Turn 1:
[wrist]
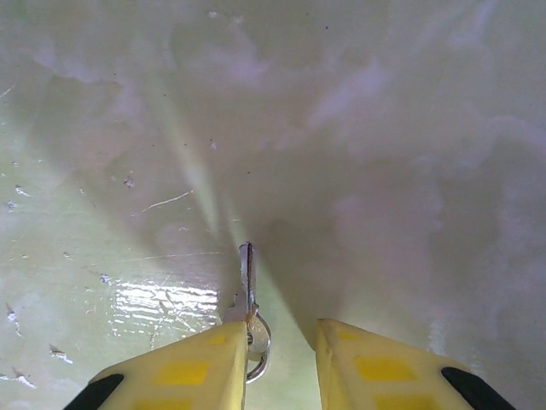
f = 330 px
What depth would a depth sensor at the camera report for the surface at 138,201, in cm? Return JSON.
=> {"result_cm": 9.9}
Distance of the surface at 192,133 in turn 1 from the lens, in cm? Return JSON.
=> {"result_cm": 9.4}
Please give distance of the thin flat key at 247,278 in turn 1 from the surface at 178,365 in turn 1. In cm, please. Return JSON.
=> {"result_cm": 3.1}
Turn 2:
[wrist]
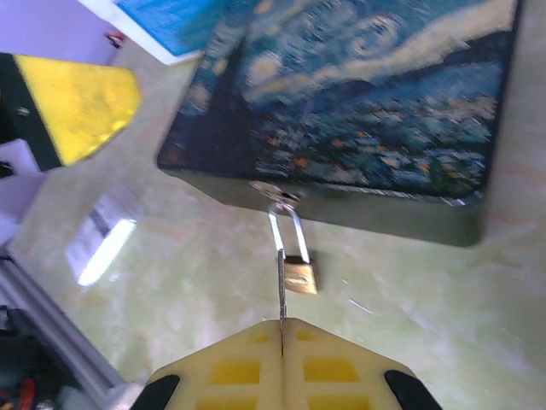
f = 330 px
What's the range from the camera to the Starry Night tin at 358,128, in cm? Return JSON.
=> {"result_cm": 18.6}
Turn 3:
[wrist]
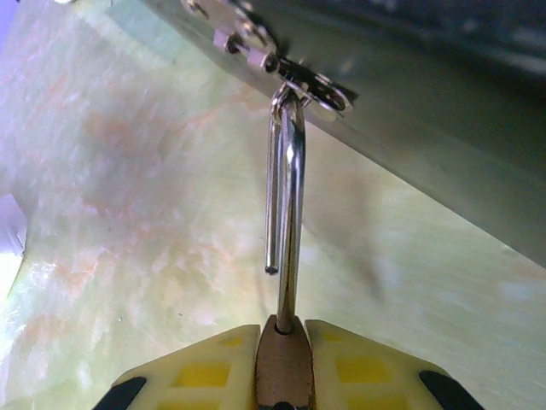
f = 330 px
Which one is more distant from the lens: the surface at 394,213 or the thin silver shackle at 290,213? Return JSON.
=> {"result": "surface at 394,213"}
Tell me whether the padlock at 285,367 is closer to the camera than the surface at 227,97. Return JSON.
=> {"result": true}
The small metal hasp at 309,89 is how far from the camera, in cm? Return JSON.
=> {"result_cm": 6.8}
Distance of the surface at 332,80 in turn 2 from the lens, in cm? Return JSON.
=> {"result_cm": 21.0}
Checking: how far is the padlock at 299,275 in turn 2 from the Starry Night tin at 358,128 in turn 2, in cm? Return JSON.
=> {"result_cm": 11.8}
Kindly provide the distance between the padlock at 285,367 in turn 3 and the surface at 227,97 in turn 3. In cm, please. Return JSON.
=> {"result_cm": 13.1}
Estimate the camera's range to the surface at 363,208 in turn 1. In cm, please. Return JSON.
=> {"result_cm": 8.8}
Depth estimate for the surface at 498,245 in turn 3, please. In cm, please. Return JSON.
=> {"result_cm": 8.8}
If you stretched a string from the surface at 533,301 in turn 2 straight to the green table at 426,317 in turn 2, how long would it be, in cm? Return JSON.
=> {"result_cm": 5.8}
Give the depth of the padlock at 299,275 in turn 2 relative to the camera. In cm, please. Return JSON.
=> {"result_cm": 24.9}
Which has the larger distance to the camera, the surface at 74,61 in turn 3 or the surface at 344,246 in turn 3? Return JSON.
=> {"result": "surface at 74,61 in turn 3"}
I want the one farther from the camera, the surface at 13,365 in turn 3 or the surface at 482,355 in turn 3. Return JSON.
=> {"result": "surface at 13,365 in turn 3"}
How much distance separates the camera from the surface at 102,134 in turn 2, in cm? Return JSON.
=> {"result_cm": 17.3}
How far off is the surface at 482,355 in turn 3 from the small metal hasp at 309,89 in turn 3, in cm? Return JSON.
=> {"result_cm": 7.9}
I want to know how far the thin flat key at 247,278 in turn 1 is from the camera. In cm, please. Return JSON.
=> {"result_cm": 9.5}
